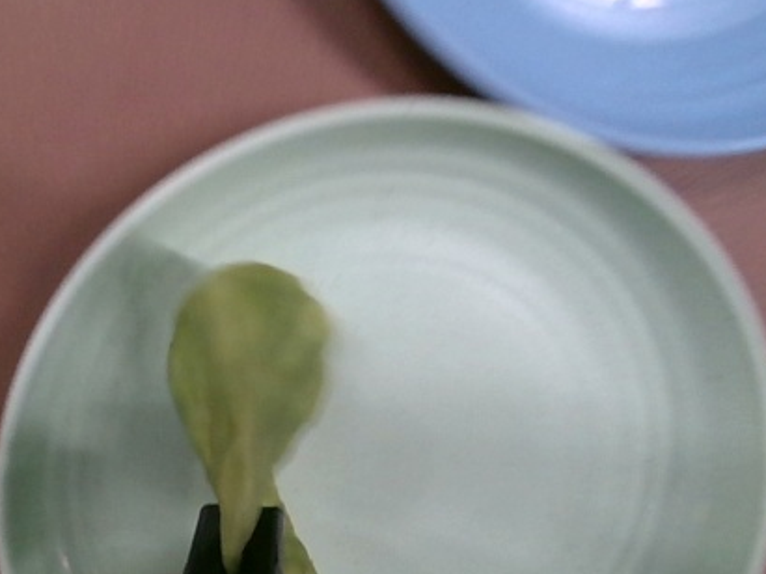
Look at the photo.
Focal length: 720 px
width across the leaf	29 millimetres
the leaf max extent	66 millimetres
